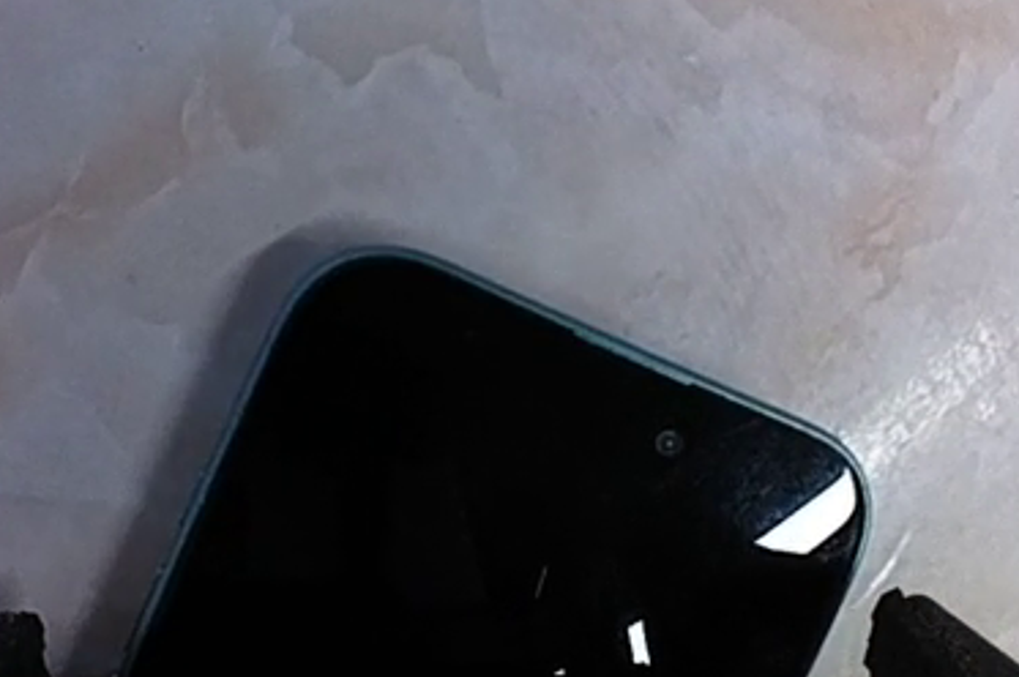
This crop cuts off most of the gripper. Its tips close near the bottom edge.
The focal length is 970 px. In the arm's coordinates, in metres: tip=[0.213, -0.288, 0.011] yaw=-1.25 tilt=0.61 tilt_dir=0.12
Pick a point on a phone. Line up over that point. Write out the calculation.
Phone: at (504, 588)
Where the gripper would land: (453, 655)
Gap right in the picture ≈ 0.007 m
Gap up in the picture ≈ 0.007 m
Picture right, in the arm's axes = (cos(yaw), sin(yaw)) = (cos(-1.25), sin(-1.25)) = (0.315, -0.949)
Picture up, in the arm's axes = (-sin(yaw), cos(yaw)) = (0.949, 0.315)
Move = gap right × picture right + gap up × picture up = 0.007 × (0.315, -0.949) + 0.007 × (0.949, 0.315) = (0.009, -0.004) m
Goal = tip + move = (0.213, -0.288) + (0.009, -0.004) = (0.222, -0.292) m
Length of the move = √(0.009² + (-0.004)²) = 0.010 m
Lined up already (within 0.02 m)? 0.010 < 0.02, so yes
